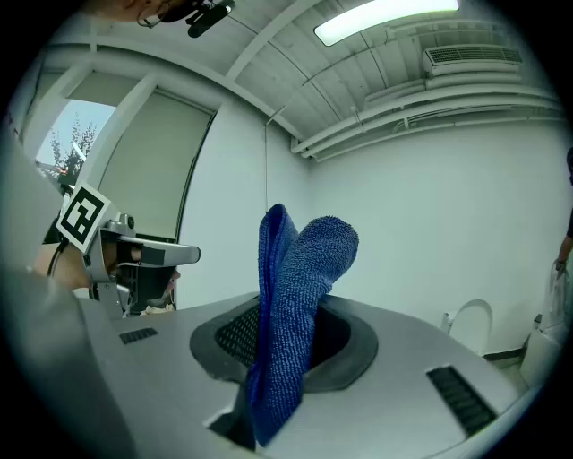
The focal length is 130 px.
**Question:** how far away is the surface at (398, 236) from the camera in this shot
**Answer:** About 117.5 centimetres.

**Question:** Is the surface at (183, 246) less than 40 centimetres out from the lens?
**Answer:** Yes.

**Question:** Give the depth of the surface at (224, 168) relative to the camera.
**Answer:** About 112.4 centimetres.

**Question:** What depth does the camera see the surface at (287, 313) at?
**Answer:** About 7.1 centimetres.

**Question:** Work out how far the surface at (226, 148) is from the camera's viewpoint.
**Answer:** About 113.7 centimetres.

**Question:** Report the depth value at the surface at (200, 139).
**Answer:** About 106.1 centimetres.

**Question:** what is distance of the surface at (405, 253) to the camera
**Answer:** About 110.9 centimetres.

